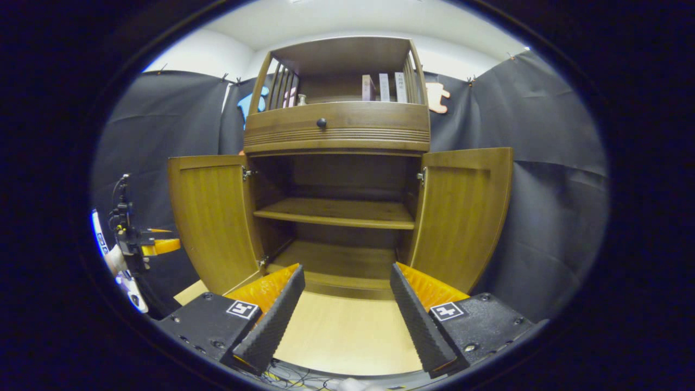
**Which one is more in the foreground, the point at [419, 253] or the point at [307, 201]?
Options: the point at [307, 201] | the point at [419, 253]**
the point at [419, 253]

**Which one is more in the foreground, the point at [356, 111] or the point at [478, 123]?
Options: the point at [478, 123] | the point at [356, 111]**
the point at [356, 111]

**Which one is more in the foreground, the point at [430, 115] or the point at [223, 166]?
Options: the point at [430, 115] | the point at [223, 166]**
the point at [223, 166]

